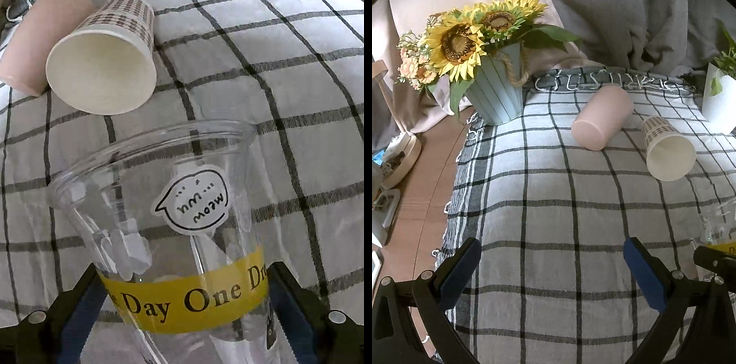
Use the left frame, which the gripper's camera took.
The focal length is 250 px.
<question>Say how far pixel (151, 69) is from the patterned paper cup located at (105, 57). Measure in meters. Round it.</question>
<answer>0.03</answer>
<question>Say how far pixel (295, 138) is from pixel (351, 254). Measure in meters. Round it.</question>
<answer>0.08</answer>
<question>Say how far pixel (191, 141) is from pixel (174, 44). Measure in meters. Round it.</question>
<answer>0.16</answer>
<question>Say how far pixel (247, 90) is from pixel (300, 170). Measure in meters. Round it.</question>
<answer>0.07</answer>
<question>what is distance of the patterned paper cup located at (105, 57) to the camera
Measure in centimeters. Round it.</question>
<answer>14</answer>
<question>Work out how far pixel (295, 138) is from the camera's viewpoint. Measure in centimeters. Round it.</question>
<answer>15</answer>
